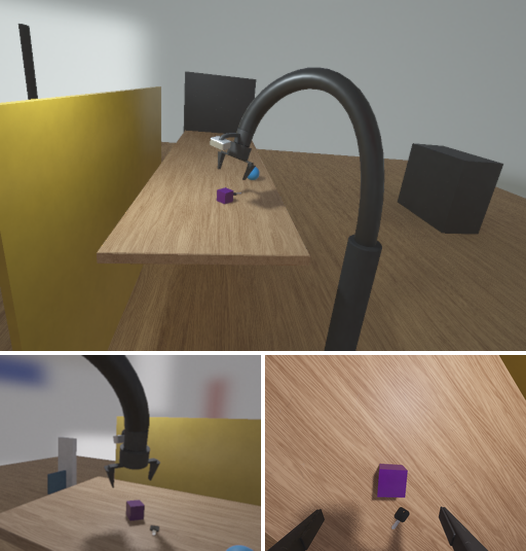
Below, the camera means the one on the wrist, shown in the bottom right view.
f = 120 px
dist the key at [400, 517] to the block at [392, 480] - 9 centimetres
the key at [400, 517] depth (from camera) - 21 centimetres
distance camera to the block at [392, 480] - 16 centimetres
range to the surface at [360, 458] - 20 centimetres
